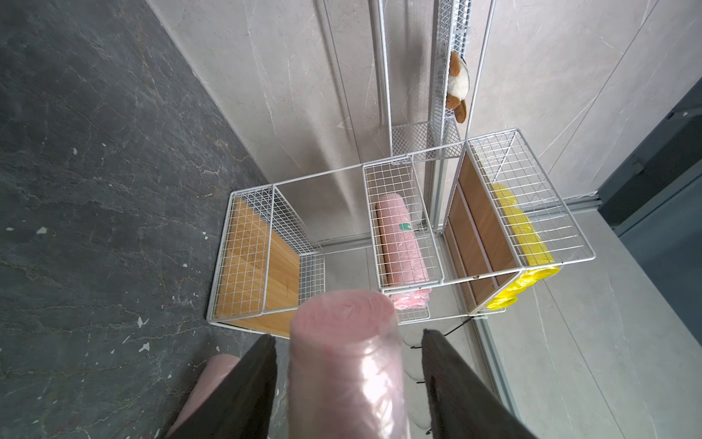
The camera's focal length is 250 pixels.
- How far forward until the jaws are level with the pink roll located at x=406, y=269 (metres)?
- 0.190 m
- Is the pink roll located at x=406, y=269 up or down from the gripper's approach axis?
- Down
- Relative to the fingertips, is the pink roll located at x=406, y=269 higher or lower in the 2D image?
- Higher
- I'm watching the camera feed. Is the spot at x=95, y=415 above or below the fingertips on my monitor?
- Below
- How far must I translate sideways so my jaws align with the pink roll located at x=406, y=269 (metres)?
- Right: 0.072 m
